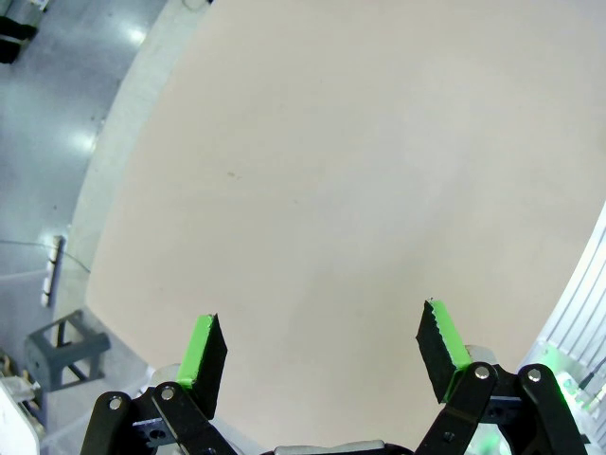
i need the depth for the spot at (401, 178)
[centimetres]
37.4cm
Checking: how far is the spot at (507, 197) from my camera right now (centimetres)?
34.2cm
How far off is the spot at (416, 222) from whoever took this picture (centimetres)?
37.2cm
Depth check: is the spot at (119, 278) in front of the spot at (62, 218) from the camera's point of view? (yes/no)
yes
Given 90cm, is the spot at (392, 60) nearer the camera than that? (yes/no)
yes
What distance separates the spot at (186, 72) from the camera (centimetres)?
44.2cm
